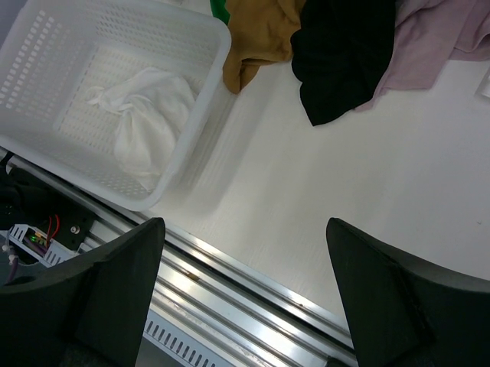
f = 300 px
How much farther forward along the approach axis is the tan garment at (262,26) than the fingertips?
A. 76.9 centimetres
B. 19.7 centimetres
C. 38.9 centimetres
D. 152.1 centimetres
C
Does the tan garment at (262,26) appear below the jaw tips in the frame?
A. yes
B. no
B
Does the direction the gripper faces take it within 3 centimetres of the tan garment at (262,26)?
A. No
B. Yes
A
